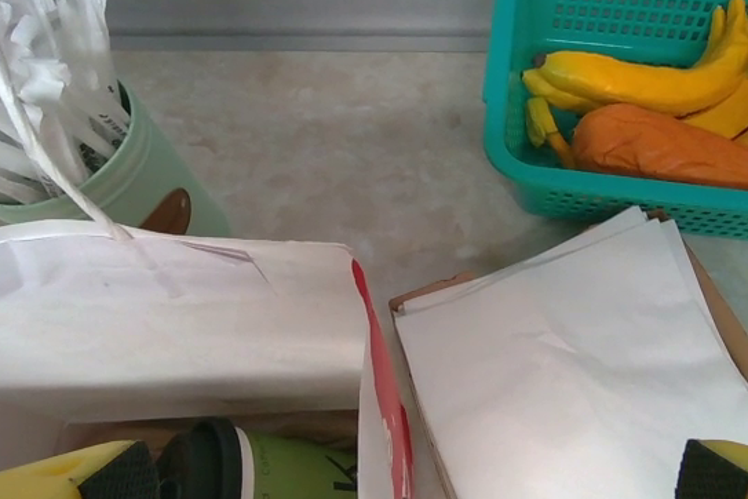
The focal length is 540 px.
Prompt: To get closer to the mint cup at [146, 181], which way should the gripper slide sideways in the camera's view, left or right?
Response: left

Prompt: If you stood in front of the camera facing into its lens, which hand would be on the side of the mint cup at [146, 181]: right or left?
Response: right

